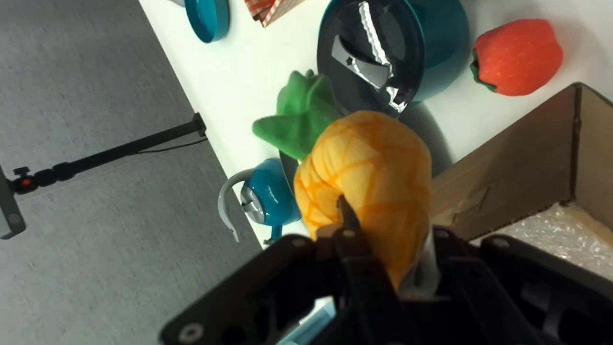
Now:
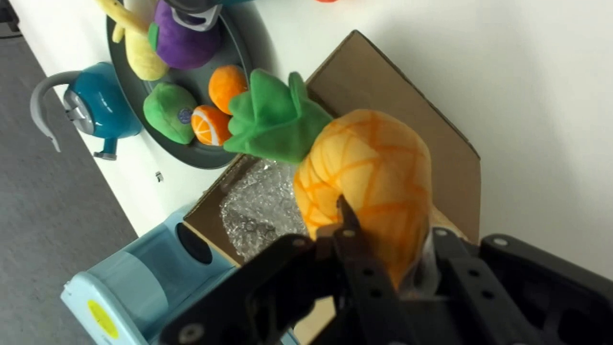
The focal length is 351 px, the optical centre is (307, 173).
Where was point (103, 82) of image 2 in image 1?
[271, 176]
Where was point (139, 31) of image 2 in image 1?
hidden
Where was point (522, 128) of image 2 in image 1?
out of view
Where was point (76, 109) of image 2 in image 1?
[251, 203]
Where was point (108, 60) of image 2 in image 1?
[275, 156]
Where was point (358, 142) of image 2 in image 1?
moved
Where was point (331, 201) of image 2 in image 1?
moved
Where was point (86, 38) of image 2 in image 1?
[256, 139]
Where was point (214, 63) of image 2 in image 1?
hidden
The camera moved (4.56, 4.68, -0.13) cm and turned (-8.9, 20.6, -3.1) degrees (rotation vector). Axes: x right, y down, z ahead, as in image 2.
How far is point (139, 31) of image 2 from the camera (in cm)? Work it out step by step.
Match in image 1: hidden, so can't triangulate
Estimated depth ≈ 38.9 cm
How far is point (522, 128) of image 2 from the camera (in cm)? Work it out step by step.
Match in image 1: out of view, so can't triangulate
Estimated depth ≈ 27.9 cm
